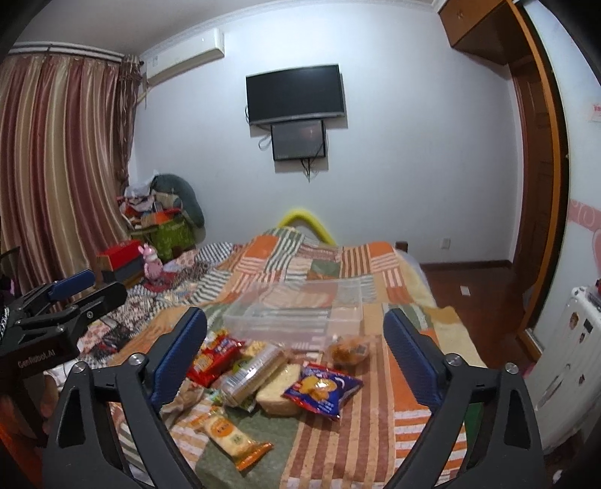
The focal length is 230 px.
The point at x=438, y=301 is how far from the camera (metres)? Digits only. 1.37
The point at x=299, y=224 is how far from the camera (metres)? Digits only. 1.86
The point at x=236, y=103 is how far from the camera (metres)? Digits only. 1.60
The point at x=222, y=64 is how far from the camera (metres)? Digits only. 1.48
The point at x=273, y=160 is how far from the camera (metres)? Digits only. 1.73
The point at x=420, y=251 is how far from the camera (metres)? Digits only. 1.77
